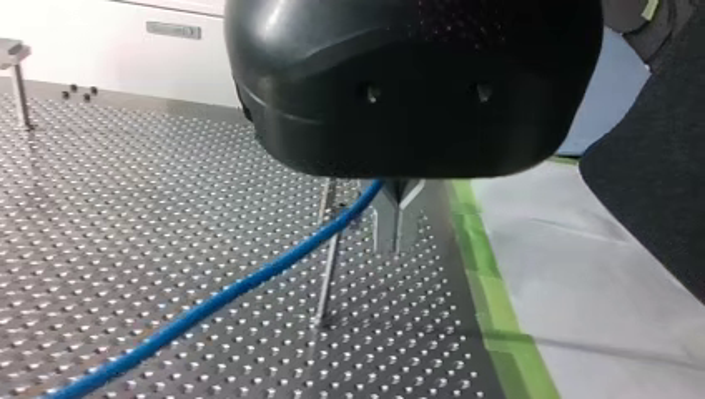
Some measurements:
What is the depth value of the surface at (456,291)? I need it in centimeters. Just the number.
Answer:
52.1
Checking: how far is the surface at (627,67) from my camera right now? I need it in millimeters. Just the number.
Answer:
1088
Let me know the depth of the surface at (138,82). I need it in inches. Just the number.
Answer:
48.4
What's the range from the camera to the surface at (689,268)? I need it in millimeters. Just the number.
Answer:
650
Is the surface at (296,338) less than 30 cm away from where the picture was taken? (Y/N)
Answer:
N
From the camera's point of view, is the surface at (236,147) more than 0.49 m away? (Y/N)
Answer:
Y
